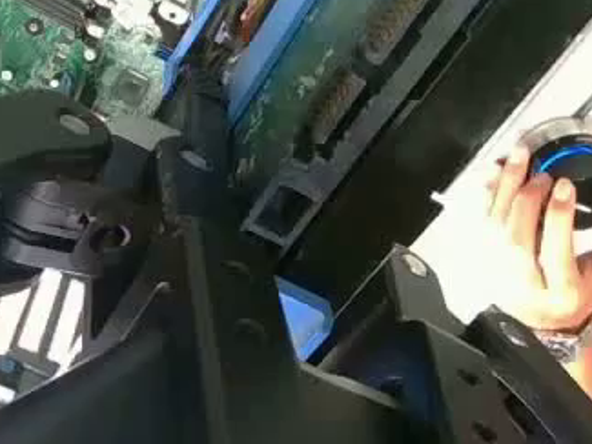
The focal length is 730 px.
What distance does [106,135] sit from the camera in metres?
0.106

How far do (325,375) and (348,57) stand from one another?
5.2 cm

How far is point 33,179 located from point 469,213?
489 mm

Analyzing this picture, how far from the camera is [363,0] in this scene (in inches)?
4.64

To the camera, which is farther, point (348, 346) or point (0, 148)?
point (348, 346)

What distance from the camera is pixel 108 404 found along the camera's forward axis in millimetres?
70

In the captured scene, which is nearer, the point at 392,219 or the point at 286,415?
the point at 286,415

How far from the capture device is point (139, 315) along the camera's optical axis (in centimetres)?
9.6

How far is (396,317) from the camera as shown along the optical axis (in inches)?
4.36

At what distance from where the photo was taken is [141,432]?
0.229 feet

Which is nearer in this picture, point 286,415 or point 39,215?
point 286,415

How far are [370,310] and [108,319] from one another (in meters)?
0.042

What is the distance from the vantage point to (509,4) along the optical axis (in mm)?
110

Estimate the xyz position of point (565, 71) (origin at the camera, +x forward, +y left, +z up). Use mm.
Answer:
(503, -180, 102)

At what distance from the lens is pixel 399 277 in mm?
119

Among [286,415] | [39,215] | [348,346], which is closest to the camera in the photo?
[286,415]

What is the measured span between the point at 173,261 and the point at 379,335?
0.037 metres

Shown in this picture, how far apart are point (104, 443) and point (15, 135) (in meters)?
0.046

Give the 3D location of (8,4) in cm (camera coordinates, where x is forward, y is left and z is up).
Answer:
(42.7, 17.9, 13.5)

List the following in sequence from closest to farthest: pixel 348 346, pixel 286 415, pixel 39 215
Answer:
pixel 286 415
pixel 39 215
pixel 348 346

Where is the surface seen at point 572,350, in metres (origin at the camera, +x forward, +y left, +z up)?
(0.574, -0.207, -0.096)

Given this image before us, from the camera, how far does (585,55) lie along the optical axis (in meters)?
0.497

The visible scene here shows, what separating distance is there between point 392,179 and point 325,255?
0.061 feet
